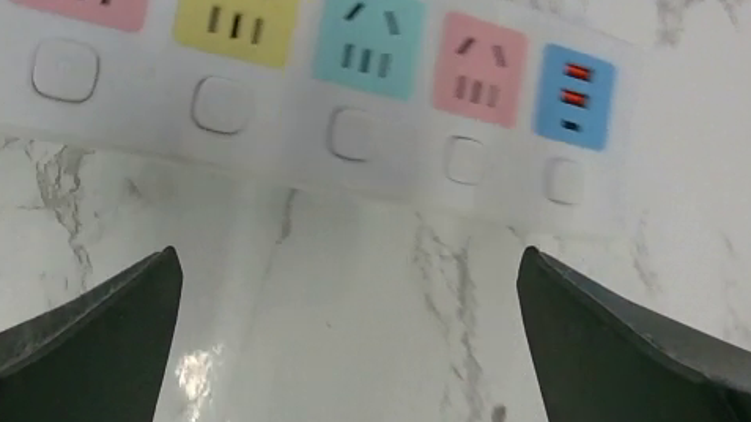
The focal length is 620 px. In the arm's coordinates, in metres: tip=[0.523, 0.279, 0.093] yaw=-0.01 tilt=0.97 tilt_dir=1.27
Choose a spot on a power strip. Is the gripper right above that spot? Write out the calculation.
Power strip: at (247, 38)
Spot straight below the gripper: (270, 250)
Error right in the picture ~ -0.016 m
Error up in the picture ~ 0.064 m
Picture right, in the arm's axes = (cos(yaw), sin(yaw)) = (cos(-0.01), sin(-0.01)) = (1.000, -0.010)
Picture up, in the arm's axes = (-sin(yaw), cos(yaw)) = (0.010, 1.000)
Move = error right * picture right + error up * picture up = -0.016 * (1.000, -0.010) + 0.064 * (0.010, 1.000) = (-0.015, 0.064) m
Goal = tip + move = (0.523, 0.279) + (-0.015, 0.064) = (0.508, 0.343) m
Distance to move = sqrt((-0.015)**2 + 0.064**2) = 0.066 m
Lined up (within 0.02 m)? 0.066 >= 0.02, so no
